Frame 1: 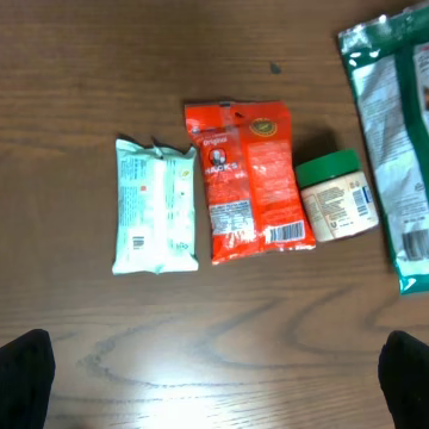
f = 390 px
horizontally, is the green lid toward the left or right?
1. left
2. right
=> 2
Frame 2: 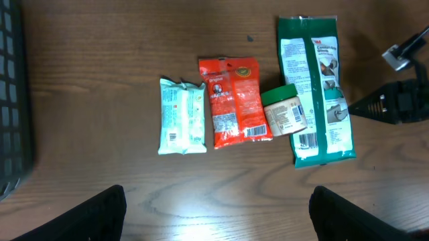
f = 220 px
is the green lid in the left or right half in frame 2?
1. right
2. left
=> 1
